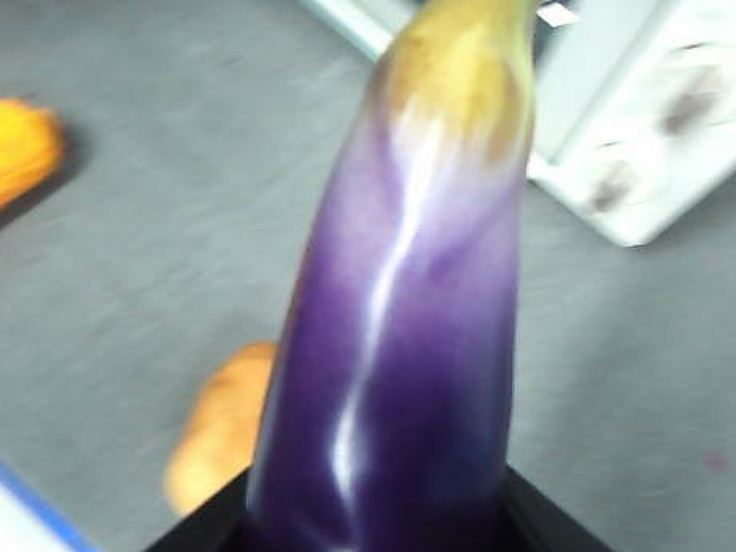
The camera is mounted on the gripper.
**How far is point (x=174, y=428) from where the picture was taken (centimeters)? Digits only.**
37.6

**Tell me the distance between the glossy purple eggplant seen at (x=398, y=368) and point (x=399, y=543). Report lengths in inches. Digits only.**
0.8

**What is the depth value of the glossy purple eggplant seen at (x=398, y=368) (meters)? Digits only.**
0.081

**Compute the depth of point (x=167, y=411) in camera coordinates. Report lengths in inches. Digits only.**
14.9

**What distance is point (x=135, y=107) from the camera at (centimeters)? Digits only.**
43.9

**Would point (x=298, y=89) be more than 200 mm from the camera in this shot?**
Yes.

